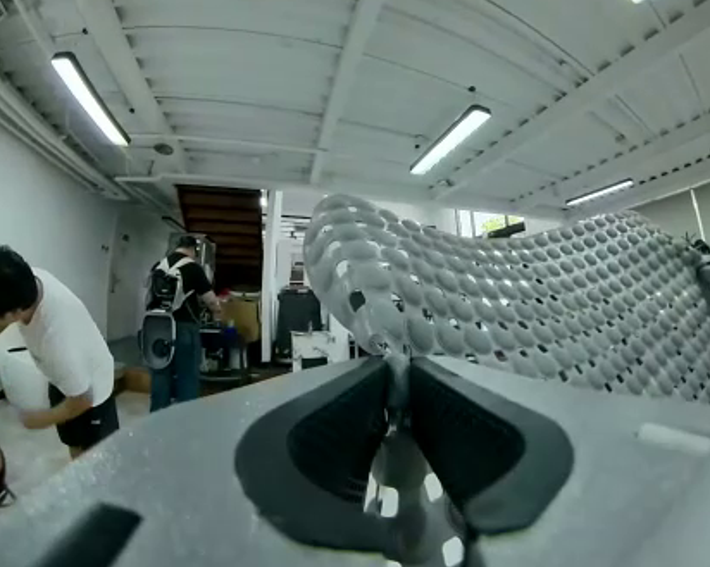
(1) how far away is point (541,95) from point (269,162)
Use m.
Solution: 3.015
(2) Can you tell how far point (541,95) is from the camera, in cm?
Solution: 148.4
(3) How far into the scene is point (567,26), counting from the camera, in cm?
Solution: 80.0
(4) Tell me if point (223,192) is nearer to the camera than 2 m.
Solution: no
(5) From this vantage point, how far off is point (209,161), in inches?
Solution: 109.9
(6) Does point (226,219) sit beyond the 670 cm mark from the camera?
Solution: no
